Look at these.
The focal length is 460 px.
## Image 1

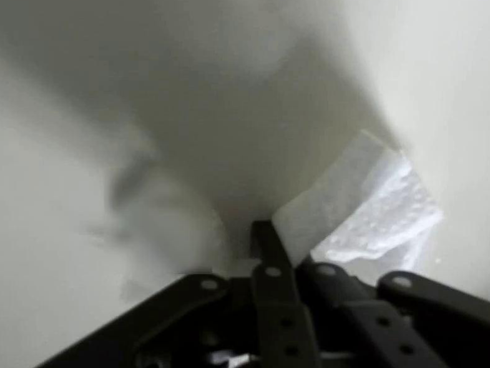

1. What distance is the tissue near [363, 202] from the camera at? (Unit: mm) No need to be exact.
153 millimetres
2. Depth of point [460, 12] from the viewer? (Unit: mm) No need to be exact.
147 millimetres
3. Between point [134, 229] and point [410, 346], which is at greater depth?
point [134, 229]
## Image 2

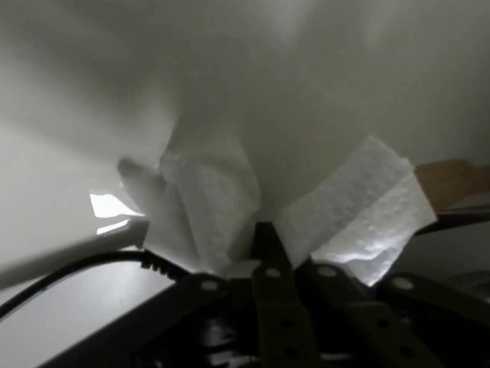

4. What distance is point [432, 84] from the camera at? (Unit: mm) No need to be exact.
172 millimetres
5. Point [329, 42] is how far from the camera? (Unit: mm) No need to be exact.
144 millimetres
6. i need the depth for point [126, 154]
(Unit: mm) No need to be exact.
136 millimetres
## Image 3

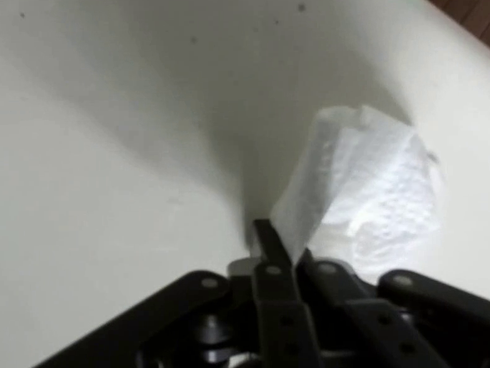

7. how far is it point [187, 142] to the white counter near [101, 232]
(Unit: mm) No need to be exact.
48 millimetres
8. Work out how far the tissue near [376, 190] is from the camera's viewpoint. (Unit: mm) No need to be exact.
158 millimetres
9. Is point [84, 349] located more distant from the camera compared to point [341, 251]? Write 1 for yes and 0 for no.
0
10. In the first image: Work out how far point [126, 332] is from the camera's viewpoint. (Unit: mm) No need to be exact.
97 millimetres
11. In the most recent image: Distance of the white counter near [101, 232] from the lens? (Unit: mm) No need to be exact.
169 millimetres
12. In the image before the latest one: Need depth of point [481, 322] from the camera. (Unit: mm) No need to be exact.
110 millimetres
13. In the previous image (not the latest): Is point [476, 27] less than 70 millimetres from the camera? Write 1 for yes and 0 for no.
0
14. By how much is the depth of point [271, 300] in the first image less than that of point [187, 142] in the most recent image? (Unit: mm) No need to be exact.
63 millimetres
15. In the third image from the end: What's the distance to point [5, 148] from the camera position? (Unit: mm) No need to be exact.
143 millimetres
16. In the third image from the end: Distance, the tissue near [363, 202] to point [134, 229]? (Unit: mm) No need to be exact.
79 millimetres
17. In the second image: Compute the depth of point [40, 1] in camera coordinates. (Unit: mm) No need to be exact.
104 millimetres
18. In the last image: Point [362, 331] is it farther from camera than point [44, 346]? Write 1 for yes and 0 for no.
0
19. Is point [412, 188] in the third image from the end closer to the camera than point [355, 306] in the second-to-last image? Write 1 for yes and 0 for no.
0
